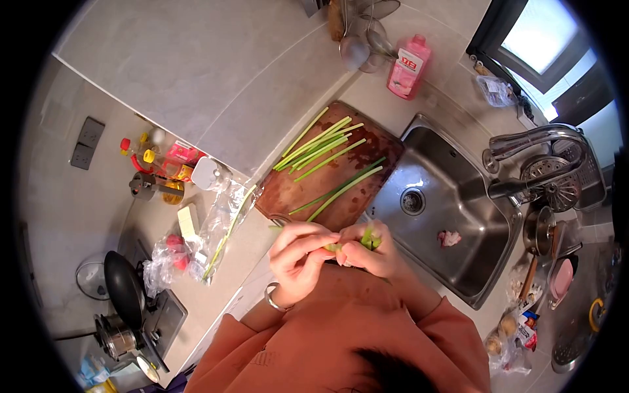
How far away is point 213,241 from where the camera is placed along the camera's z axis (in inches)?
21.42

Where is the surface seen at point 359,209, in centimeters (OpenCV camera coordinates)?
(9.5, 3.1, 51.4)

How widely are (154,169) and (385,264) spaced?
0.671 metres

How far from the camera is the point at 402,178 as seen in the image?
0.741 m

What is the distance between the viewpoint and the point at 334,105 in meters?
0.555

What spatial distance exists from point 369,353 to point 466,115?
708 mm

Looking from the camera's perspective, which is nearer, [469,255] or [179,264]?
[179,264]

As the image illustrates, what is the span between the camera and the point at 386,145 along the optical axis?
0.517 m

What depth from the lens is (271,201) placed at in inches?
20.89

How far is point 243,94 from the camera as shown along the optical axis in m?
0.311

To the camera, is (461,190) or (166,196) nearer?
(166,196)

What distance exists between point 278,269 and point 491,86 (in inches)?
24.77

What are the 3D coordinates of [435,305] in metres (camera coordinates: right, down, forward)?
(0.206, 0.196, 0.283)

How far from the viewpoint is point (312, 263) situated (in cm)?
21.1

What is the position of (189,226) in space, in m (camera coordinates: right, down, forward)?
(-0.421, 0.090, 0.530)

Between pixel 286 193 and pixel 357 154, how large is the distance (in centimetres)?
21.6

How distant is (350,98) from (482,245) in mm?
825

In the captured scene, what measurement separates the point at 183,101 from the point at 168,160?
0.371 meters

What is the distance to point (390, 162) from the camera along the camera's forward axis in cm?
51.3

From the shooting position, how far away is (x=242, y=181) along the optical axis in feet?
1.647

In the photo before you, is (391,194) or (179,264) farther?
(391,194)
